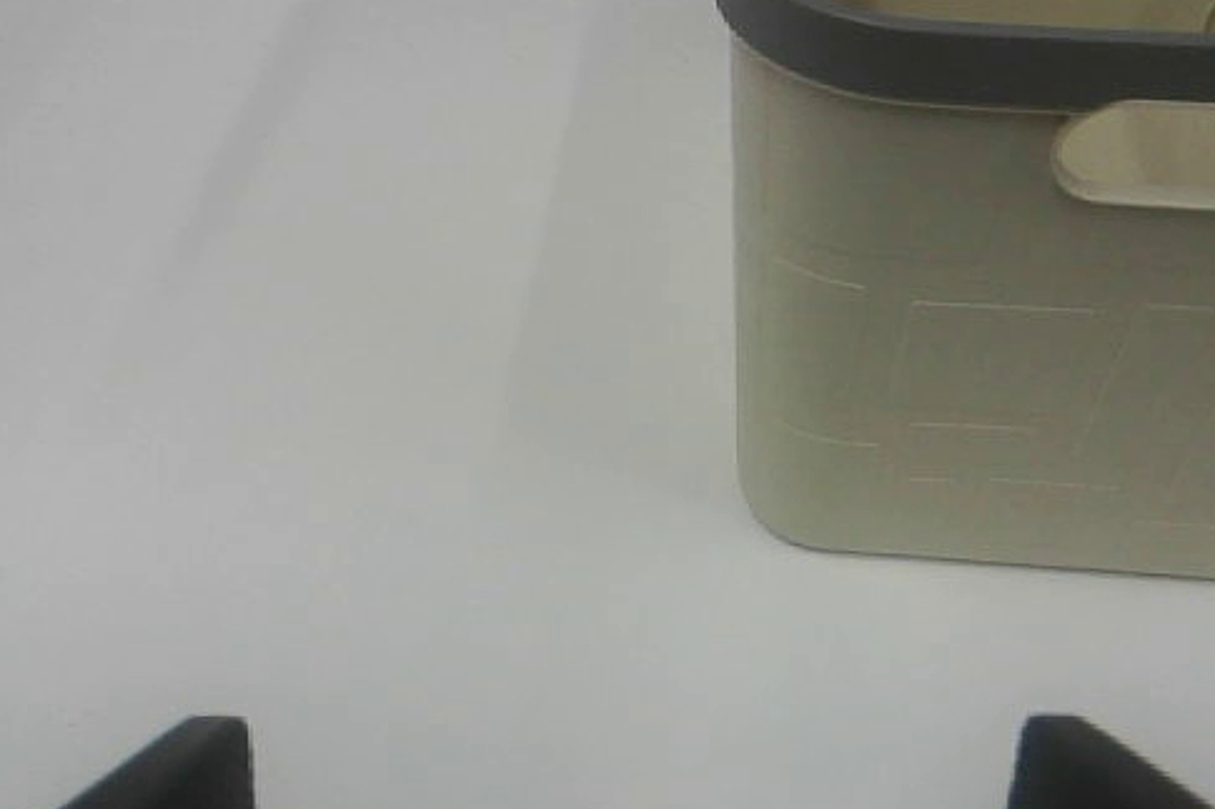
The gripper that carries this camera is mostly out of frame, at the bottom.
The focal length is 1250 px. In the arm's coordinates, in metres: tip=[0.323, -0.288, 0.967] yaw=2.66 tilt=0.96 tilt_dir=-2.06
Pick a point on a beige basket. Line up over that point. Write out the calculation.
Beige basket: pixel (1080, 326)
Spot straight below the gripper: below the picture
Error right in the picture ≈ 0.122 m
Error up in the picture ≈ 0.172 m
Picture right, in the arm's axes = (cos(yaw), sin(yaw)) = (cos(2.66), sin(2.66)) = (-0.886, 0.463)
Picture up, in the arm's axes = (-sin(yaw), cos(yaw)) = (-0.463, -0.886)
Move = error right × picture right + error up × picture up = 0.122 × (-0.886, 0.463) + 0.172 × (-0.463, -0.886) = (-0.188, -0.096) m
New position = tip + move = (0.323, -0.288) + (-0.188, -0.096) = (0.135, -0.384) m
Length of the move = √((-0.188)² + (-0.096)²) = 0.211 m
Lined up before moving (within 0.02 m)? 0.211 ≥ 0.02, so no
